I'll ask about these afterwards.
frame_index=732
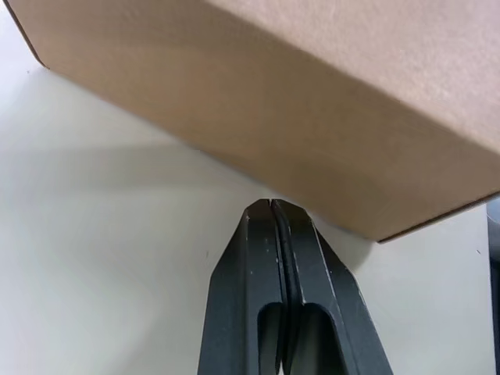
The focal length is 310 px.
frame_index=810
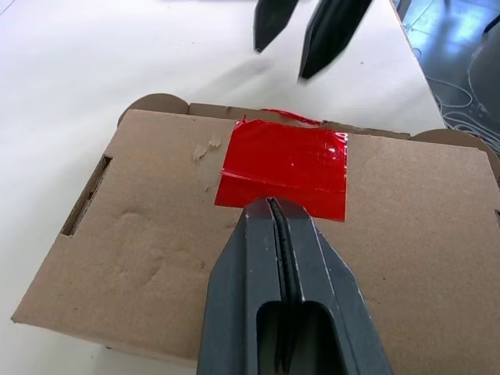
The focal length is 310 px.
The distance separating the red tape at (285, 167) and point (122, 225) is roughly 2.4 inches.
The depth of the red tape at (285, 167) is 4.6 inches.
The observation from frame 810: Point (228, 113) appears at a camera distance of 5.6 inches.
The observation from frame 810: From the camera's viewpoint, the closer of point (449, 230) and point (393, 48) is point (449, 230).
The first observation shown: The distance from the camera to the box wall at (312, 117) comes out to 2.7 inches.
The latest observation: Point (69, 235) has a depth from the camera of 4.1 inches.
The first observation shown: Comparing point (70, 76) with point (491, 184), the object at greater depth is point (70, 76).
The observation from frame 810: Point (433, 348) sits 3.2 inches from the camera.
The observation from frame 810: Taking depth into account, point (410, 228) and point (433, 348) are 1.4 inches apart.
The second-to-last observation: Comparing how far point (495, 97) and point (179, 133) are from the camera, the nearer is point (495, 97).
